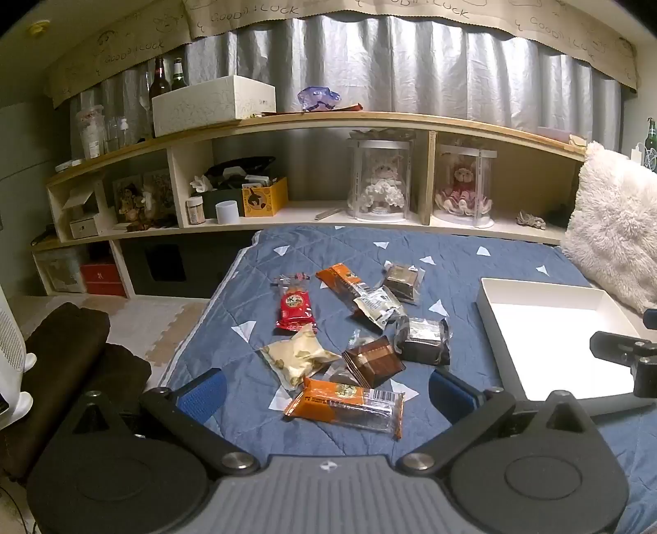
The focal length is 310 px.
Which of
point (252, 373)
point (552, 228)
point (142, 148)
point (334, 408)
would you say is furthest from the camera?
point (552, 228)

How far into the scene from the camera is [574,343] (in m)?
0.411

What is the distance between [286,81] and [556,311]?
40.45 inches

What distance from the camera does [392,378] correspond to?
1.282ft

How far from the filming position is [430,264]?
2.030 ft

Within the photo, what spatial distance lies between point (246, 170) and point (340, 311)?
2.102ft

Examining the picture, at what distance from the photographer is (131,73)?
0.801 m

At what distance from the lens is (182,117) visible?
24.88 inches

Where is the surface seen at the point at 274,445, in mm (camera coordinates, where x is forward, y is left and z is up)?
(297, 57, -155)

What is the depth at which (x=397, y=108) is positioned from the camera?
2.835 ft

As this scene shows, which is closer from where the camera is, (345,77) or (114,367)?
(114,367)

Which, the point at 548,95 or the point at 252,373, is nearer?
the point at 252,373

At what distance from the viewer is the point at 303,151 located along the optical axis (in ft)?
3.155

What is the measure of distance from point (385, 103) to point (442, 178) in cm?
35.0

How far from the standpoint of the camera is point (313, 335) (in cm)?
41.4

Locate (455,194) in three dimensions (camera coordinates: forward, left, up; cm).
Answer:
(76.9, -35.5, 29.2)

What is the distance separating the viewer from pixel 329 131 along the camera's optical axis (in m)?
0.913

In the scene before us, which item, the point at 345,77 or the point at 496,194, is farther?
the point at 496,194

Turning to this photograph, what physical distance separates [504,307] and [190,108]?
853 mm

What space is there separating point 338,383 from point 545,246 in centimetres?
71.7

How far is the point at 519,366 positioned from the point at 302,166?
899 mm

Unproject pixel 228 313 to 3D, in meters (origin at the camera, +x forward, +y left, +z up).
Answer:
(0.485, 0.162, -0.022)

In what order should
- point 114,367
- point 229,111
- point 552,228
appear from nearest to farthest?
point 114,367 → point 229,111 → point 552,228
